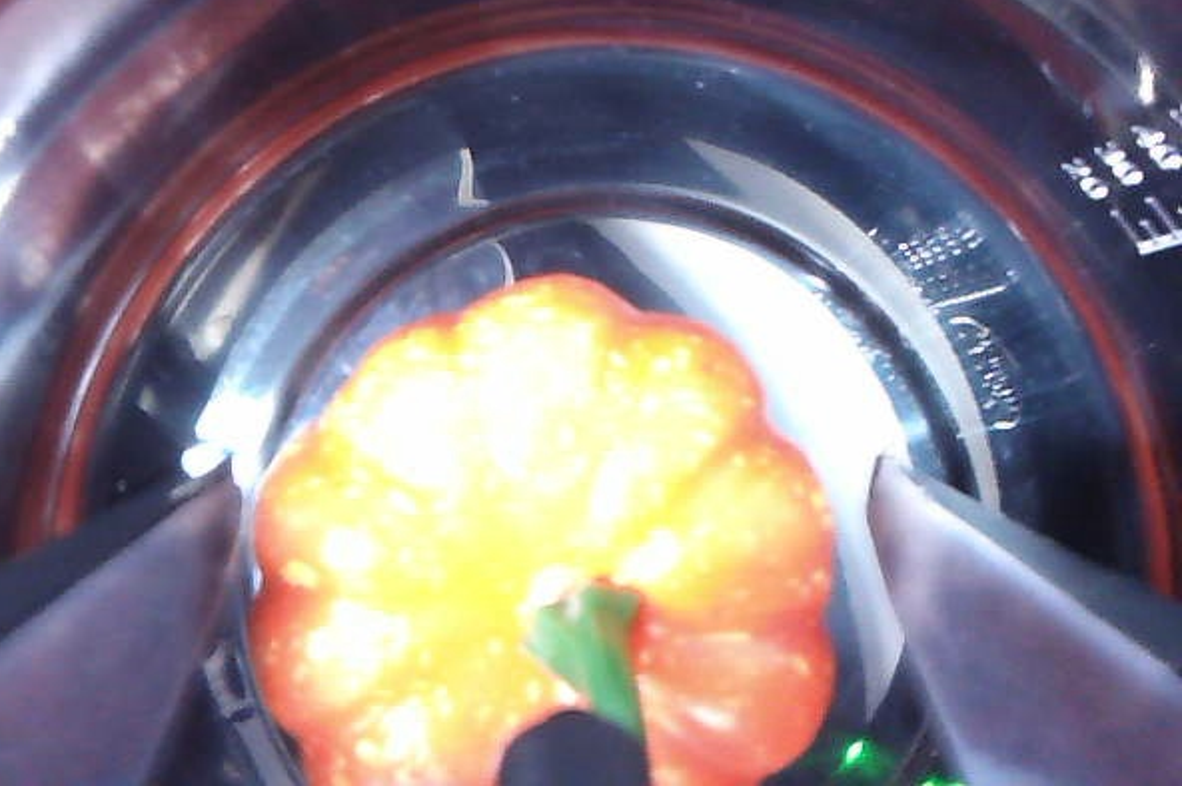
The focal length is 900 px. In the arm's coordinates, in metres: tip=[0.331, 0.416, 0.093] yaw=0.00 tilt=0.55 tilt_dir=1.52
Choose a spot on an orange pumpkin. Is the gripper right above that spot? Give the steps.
Orange pumpkin: pixel (502, 467)
Going straight down, the gripper lands at: (558, 478)
Gap right in the image ≈ -0.007 m
Gap up in the image ≈ 0.001 m
Image right, in the arm's axes = (cos(yaw), sin(yaw)) = (cos(0.00), sin(0.00)) = (1.000, 0.000)
Image up, in the arm's axes = (-sin(yaw), cos(yaw)) = (0.000, 1.000)
Move = gap right × image right + gap up × image up = -0.007 × (1.000, 0.000) + 0.001 × (0.000, 1.000) = (-0.007, 0.001) m
New position = tip + move = (0.331, 0.416) + (-0.007, 0.001) = (0.324, 0.417) m
Length of the move = √((-0.007)² + 0.001²) = 0.007 m
Lined up (within 0.02 m)? 0.007 < 0.02, so yes
